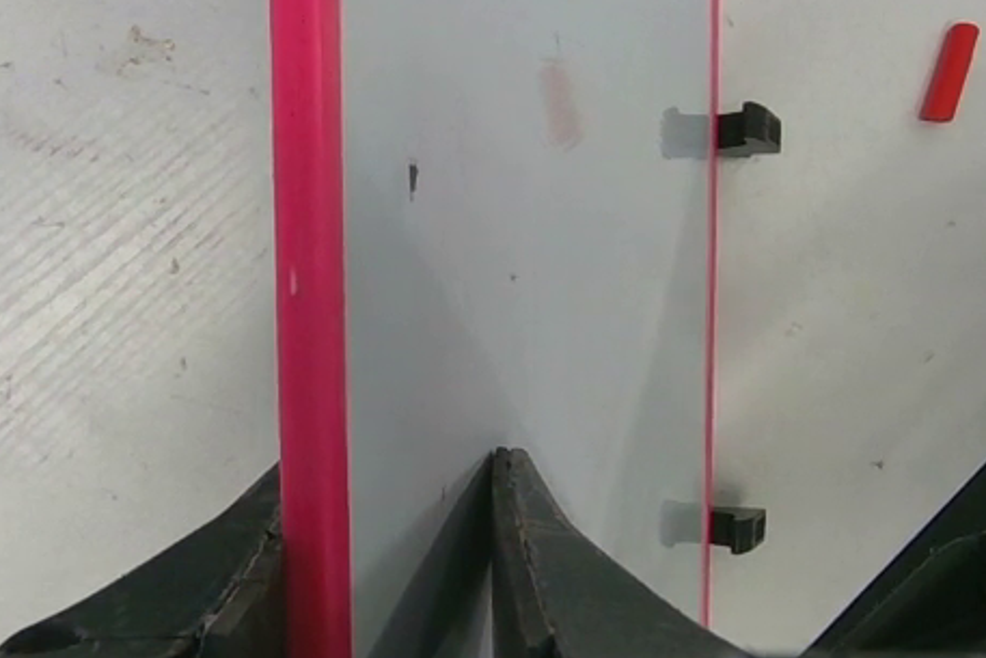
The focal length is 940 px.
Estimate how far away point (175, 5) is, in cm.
31.6
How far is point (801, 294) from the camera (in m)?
0.379
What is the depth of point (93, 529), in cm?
32.5
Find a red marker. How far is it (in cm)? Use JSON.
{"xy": [963, 35], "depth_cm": 37.9}
